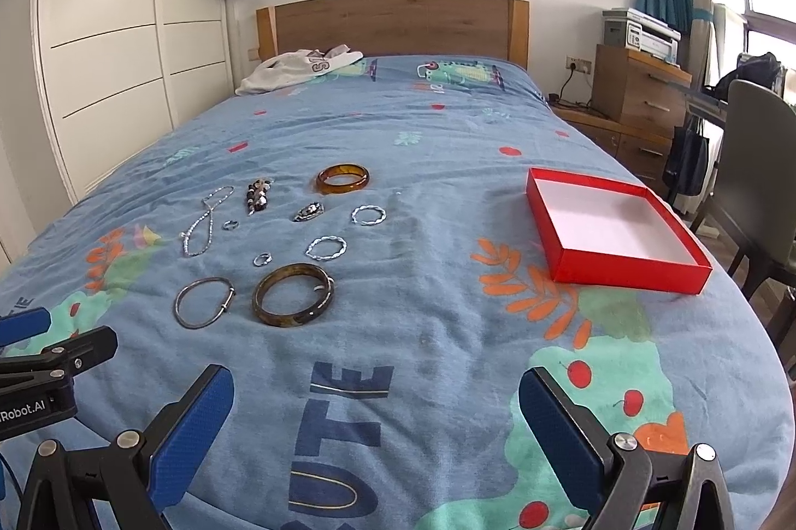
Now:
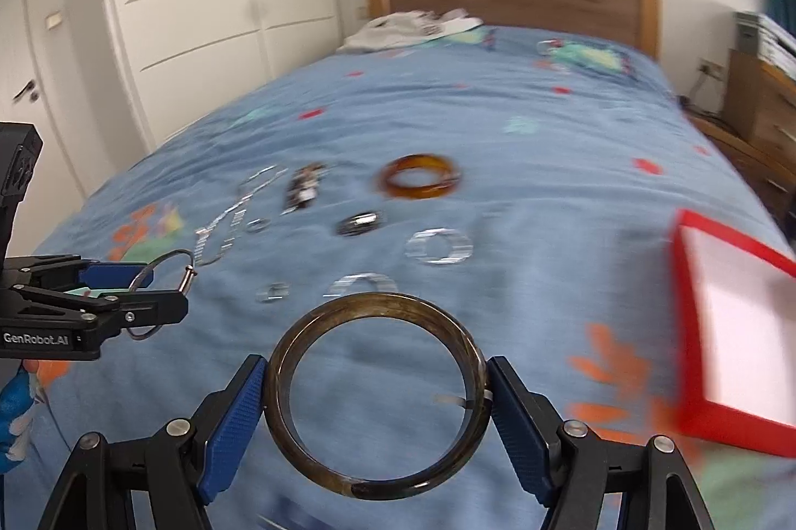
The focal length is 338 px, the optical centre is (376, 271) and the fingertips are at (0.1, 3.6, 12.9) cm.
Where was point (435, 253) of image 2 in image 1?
[368, 218]
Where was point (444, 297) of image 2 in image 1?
[381, 238]
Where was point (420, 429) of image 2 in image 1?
[390, 302]
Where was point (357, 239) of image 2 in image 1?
[312, 220]
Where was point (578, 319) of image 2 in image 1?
[468, 237]
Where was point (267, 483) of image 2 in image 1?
[308, 358]
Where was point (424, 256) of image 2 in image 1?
[362, 221]
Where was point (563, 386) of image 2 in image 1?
[468, 269]
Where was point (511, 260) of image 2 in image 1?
[417, 214]
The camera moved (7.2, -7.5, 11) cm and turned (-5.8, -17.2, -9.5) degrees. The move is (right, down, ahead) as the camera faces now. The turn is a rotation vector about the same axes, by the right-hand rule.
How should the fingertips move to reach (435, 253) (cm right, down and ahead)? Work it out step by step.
Same point in image 1: (368, 218)
Lens distortion: small
Without the rotation = (368, 218) rotated by (5.8, 17.2, 9.5) degrees = (485, 187)
Shift in y = 187 − 253 = -66 px
Pixels from centre = 187 − 271 = -84 px
Depth = (focal length × move down − pixels from centre × move ahead) ÷ shift = (338 × (-7.5) − (-84) × 11) ÷ (-66) = (-2535 − (-924)) ÷ (-66) = -1611 ÷ (-66) = 24.4 cm
Right of the camera = (x − centre x) × depth ÷ focal length = (435 − 376) × 24.4 ÷ 338 = 4.3 cm
Down from the camera = (y − centre y) × depth ÷ focal length = (253 − 271) × 24.4 ÷ 338 = -1.3 cm
From the fingertips = (right, down, depth) − fingertips = (4.3, -1.3, 24.4) − (0.1, 3.6, 12.9) = (4.2, -4.9, 11.5) cm
Would the fingertips close on that exact spot? no
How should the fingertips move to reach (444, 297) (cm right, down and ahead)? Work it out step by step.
Same point in image 1: (381, 238)
Lens distortion: small
Without the rotation = (381, 238) rotated by (5.8, 17.2, 9.5) degrees = (496, 210)
Shift in y = 210 − 297 = -87 px
Pixels from centre = 210 − 271 = -61 px
Depth = (focal length × move down − pixels from centre × move ahead) ÷ shift = (338 × (-7.5) − (-61) × 11) ÷ (-87) = (-2535 − (-671)) ÷ (-87) = -1864 ÷ (-87) = 21.4 cm
Right of the camera = (x − centre x) × depth ÷ focal length = (444 − 376) × 21.4 ÷ 338 = 4.3 cm
Down from the camera = (y − centre y) × depth ÷ focal length = (297 − 271) × 21.4 ÷ 338 = 1.6 cm
From the fingertips = (right, down, depth) − fingertips = (4.3, 1.6, 21.4) − (0.1, 3.6, 12.9) = (4.2, -2.0, 8.5) cm
Would the fingertips close on that exact spot? no
